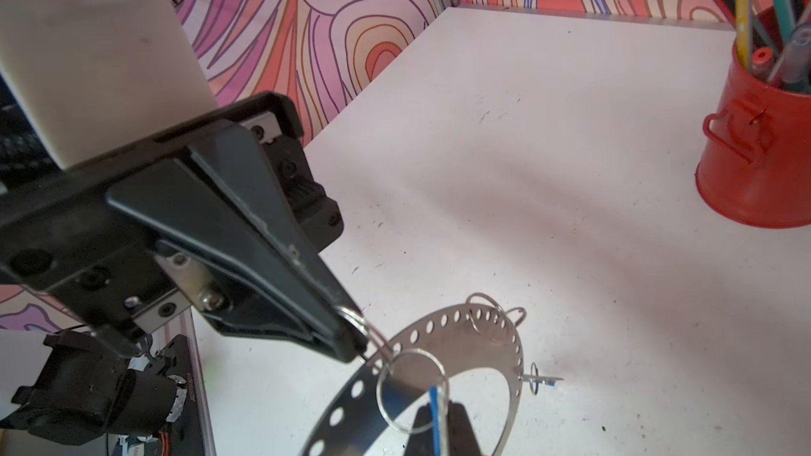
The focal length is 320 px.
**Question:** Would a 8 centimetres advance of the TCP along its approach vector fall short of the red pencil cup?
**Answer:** Yep.

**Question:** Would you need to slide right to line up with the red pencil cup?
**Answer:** Yep.

